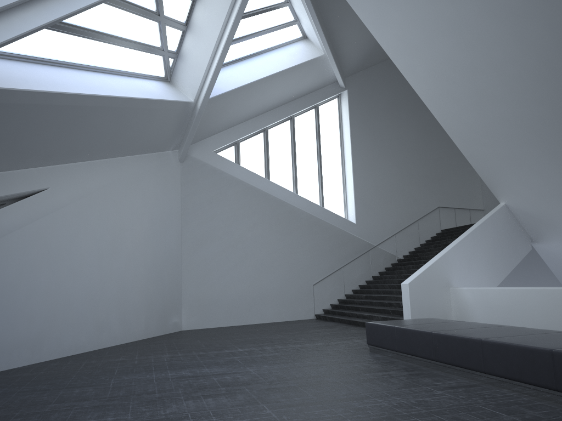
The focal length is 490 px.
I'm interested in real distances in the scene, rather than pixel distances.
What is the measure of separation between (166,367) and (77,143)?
5671 millimetres

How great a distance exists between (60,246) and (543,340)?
368 inches

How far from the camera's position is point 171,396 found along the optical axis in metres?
6.31

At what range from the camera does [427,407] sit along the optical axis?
531 cm

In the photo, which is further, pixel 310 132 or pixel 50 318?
pixel 310 132

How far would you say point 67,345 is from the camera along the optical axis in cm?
1064

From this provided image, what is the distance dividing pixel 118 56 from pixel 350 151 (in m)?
11.2

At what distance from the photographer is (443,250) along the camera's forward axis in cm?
1362

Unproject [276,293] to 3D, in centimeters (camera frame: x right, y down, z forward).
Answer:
(-15, 303, 1776)

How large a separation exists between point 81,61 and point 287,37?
870 cm

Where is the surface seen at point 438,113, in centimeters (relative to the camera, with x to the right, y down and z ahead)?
(456, -281, 1411)

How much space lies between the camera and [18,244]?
956cm

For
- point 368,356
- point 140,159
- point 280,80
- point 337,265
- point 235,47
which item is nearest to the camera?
point 368,356

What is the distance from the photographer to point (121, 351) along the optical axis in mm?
11040

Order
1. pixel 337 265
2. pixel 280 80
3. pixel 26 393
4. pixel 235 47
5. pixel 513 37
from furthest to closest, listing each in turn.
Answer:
1. pixel 337 265
2. pixel 280 80
3. pixel 235 47
4. pixel 513 37
5. pixel 26 393

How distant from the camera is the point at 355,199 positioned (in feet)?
66.9

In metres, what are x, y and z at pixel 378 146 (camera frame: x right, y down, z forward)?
(4.35, -2.84, 21.59)

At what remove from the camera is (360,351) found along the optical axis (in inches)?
380

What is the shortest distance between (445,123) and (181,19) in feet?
26.5

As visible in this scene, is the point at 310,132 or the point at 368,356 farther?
the point at 310,132

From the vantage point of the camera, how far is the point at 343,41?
1846cm

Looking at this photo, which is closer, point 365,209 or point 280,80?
point 280,80

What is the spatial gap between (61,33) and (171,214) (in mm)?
6834
